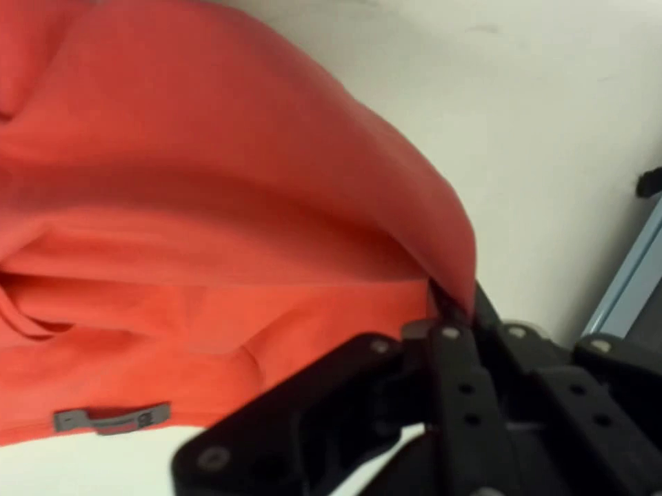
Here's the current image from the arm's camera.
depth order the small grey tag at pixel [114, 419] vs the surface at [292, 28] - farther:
small grey tag at pixel [114, 419]
